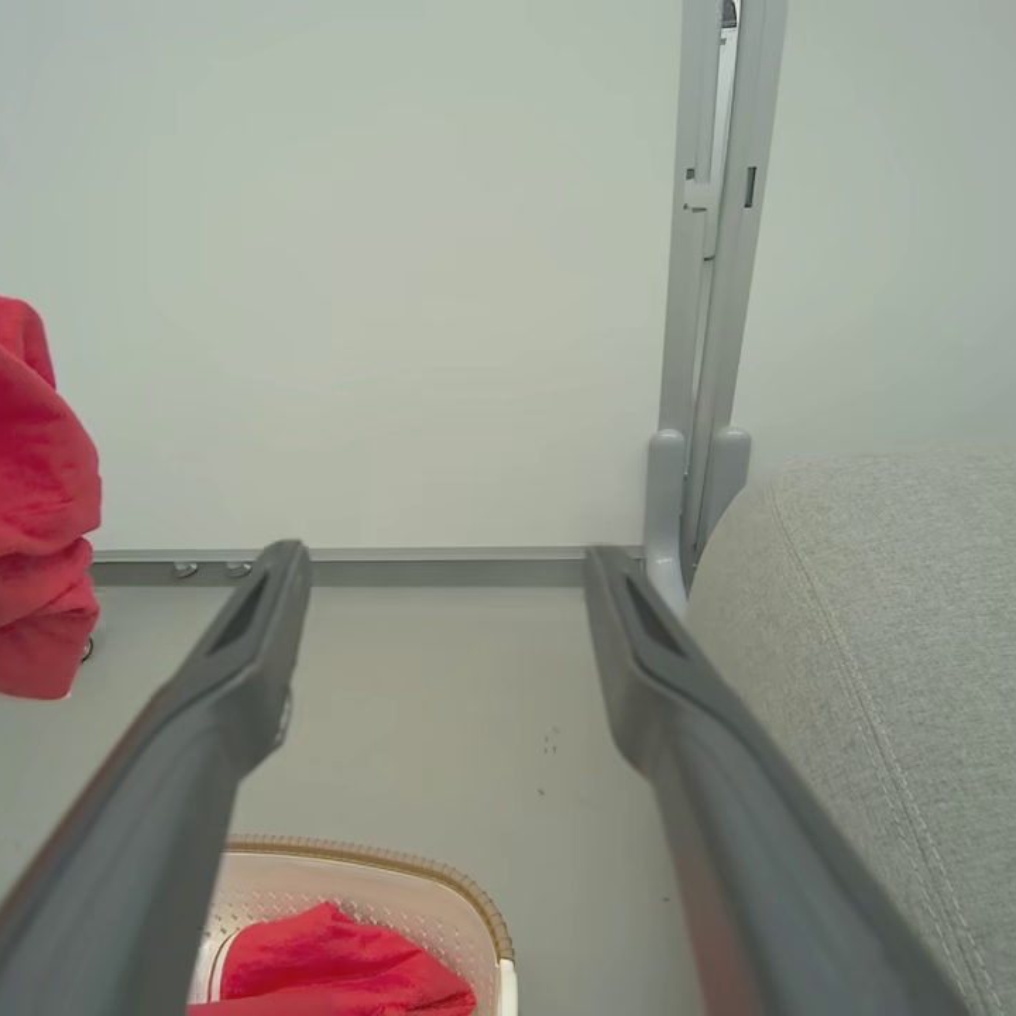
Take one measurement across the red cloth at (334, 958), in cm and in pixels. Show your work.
True size ≈ 16.6 cm
Edge pixels: (231, 945), (458, 975)
Size in pixels = √((458 − 231)² + (975 − 945)²) = 229 px
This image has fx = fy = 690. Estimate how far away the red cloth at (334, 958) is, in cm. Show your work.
Depth = focal length × true size ÷ size in pixels = 690 × 16.6 ÷ 229 = 50.0 cm
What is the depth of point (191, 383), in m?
0.825
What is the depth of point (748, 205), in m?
0.646
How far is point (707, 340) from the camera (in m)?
0.716
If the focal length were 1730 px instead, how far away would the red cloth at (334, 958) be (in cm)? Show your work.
Depth = focal length × true size ÷ size in pixels = 1730 × 16.6 ÷ 229 = 125.4 cm
